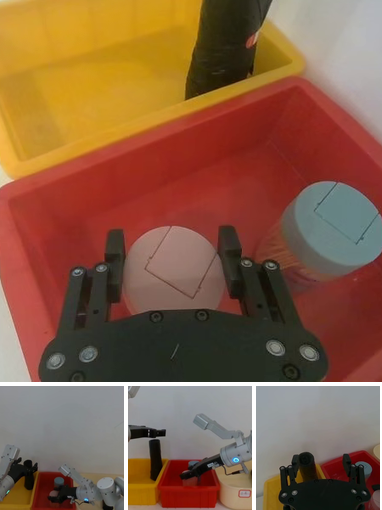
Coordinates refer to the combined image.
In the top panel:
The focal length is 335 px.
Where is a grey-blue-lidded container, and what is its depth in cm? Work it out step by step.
Location: (331, 229)
Endpoints: (295, 257), (370, 200)
Size in the image = √((370 - 295)² + (257 - 200)²) = 94 px
Physical size ≈ 5.1 cm
Distance = focal length × physical size / size in the image = 335 × 5.1 / 94 = 18.2 cm
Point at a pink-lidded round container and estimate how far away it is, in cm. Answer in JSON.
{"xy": [170, 267], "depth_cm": 16.2}
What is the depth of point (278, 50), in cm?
26.7
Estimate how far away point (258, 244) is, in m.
0.247
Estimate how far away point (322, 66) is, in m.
0.256
